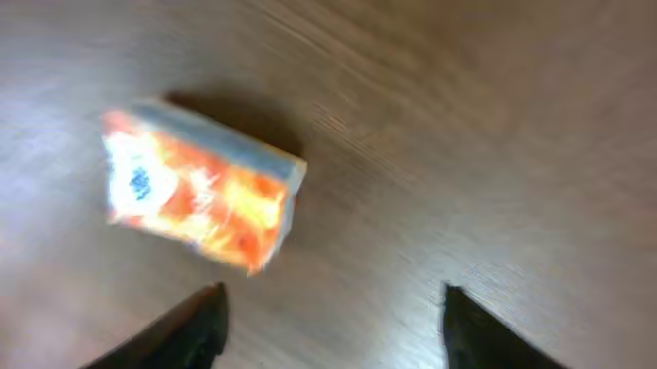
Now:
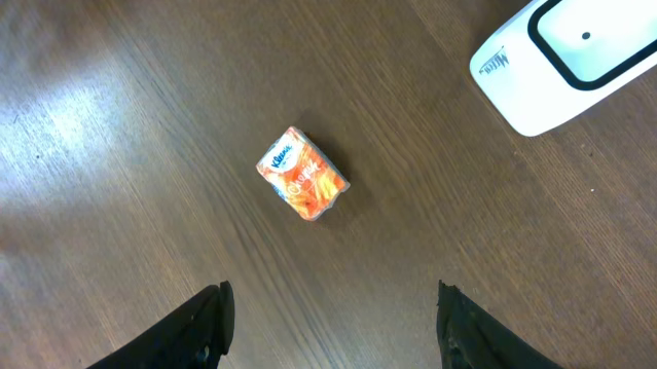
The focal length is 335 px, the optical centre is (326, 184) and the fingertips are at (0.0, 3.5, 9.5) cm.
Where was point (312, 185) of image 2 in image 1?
[230, 206]
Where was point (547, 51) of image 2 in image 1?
out of view
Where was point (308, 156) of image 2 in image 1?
[183, 158]
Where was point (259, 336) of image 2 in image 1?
out of view
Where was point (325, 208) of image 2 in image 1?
[277, 241]
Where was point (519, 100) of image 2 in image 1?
out of view
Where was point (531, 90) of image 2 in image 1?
out of view
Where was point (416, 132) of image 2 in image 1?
out of view
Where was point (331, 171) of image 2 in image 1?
[243, 168]
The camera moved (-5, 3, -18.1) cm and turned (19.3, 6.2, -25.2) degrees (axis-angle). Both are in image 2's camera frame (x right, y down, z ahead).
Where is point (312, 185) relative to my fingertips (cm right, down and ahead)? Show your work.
Match in image 1: (230, 206)
Lens distortion: small
With the camera's turn undone = (230, 206) rotated by (-19.3, -6.2, 25.2) degrees = (157, 268)
Shift in x = 157 - 312 = -155 px
Pixels from centre = 157 - 326 = -169 px
Depth = (focal length × move right - pixels from centre × move ahead) / shift = (335 × (-5) - (-169) × (-18.1)) / (-155) = (-1675 - 3058.9) / (-155) = -4733.9 / (-155) = 30.5 cm
Right of the camera = (x - centre x) × depth / focal length = (312 - 326) × 30.5 / 335 = -1.3 cm
Down from the camera = (y - centre y) × depth / focal length = (185 - 184) × 30.5 / 335 = 0.1 cm
Offset = (right, down, depth) - fingertips = (-1.3, 0.1, 30.5) - (0.0, 3.5, 9.5) = (-1.3, -3.4, 21.0) cm
Would the fingertips close on that exact spot? no
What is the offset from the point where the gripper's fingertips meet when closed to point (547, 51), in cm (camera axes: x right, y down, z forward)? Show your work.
Match in image 1: out of view, so can't triangulate
Estimated depth ≈ 24.5 cm
Right of the camera ≈ 16.4 cm
Down from the camera ≈ -9.8 cm
Offset = (right, down, depth) - fingertips = (16.4, -9.8, 24.5) - (0.0, 3.5, 9.5) = (16.4, -13.3, 15.0) cm
Would the fingertips close on that exact spot? no
